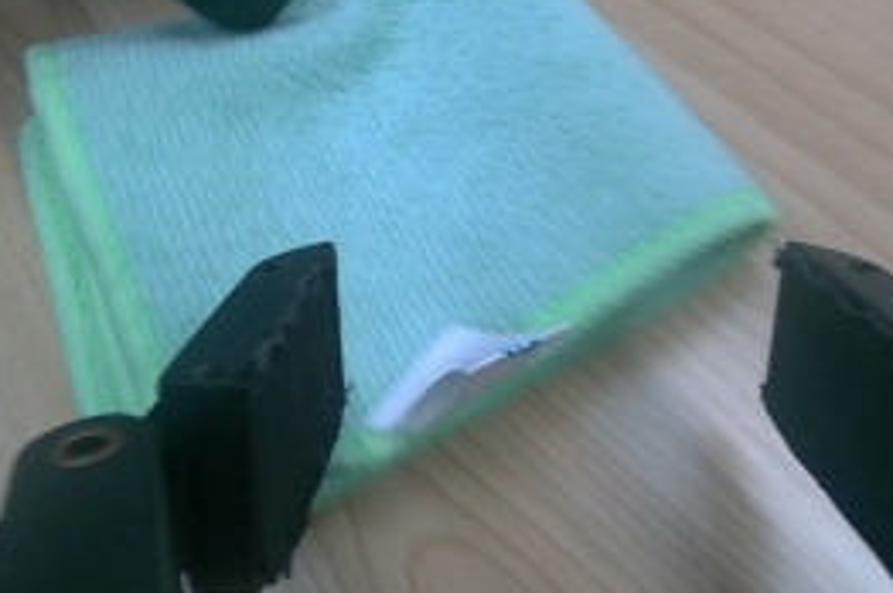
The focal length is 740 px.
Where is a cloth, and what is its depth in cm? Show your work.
Position in the image: (441, 127)
Edges: (67, 340), (612, 30)
Apparent size = √((612 − 67)² + (340 − 30)²) = 627 px
Actual size ≈ 13.1 cm
Depth = focal length × actual size / apparent size = 740 × 13.1 / 627 = 15.5 cm
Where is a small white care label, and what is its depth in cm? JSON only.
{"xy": [472, 359], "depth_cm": 11.8}
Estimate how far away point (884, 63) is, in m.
0.167
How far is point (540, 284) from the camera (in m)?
0.131
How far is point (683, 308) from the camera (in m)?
0.147
